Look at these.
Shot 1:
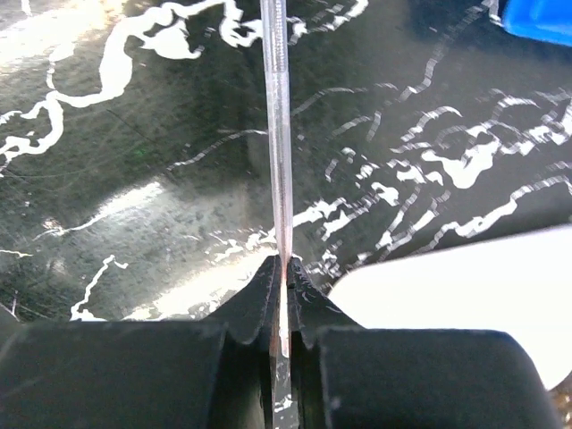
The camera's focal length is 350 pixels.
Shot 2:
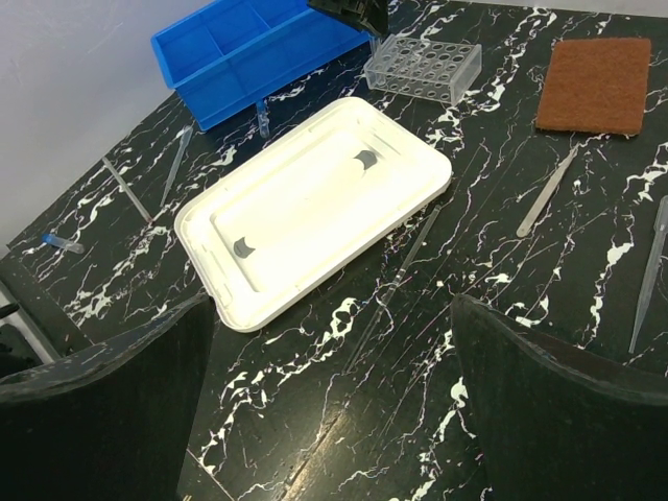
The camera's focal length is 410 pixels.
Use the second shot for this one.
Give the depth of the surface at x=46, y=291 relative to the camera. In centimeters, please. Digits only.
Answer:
54.2
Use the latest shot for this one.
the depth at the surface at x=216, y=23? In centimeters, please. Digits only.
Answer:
69.2
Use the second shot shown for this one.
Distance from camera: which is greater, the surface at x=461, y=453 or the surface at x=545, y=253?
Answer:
surface at x=545, y=253
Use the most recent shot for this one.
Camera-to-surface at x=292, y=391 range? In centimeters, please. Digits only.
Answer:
37.2
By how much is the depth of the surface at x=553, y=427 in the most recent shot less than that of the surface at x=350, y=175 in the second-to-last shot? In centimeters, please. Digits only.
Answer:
13.1
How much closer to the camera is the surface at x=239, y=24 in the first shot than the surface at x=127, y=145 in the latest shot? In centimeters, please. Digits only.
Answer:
51.7
